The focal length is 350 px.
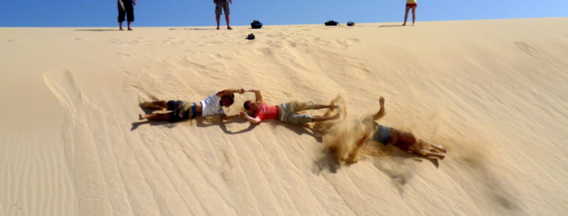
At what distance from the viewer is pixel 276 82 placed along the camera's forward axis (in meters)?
5.50

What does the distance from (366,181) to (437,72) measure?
3.68m

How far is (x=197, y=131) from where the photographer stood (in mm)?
4150

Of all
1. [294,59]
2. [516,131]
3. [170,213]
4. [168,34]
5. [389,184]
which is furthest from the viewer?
[168,34]

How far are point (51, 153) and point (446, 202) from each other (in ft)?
13.4

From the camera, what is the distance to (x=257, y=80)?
17.7 feet

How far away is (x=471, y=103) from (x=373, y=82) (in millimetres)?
1598

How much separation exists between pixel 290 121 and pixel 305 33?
4425mm

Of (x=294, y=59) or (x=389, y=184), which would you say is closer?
(x=389, y=184)

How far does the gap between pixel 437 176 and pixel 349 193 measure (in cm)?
117

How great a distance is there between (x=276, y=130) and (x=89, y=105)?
234 cm

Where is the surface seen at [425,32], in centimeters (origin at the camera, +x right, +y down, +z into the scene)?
(362, -193, 881)

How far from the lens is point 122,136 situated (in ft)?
12.8

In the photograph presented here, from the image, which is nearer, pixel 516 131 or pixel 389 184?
pixel 389 184

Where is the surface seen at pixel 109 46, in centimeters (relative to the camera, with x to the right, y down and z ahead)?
(-320, -113, 641)

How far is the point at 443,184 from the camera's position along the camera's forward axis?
12.6 feet

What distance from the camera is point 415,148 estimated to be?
421 cm

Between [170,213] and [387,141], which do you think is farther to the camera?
[387,141]

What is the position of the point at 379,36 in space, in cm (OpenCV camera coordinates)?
(230, -170, 823)

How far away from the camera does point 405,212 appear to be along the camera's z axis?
3.41 meters

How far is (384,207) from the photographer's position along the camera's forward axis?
3.42 m

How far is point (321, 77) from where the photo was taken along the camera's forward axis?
19.0 ft

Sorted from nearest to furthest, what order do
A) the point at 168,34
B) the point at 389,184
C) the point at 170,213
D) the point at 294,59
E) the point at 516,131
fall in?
the point at 170,213
the point at 389,184
the point at 516,131
the point at 294,59
the point at 168,34
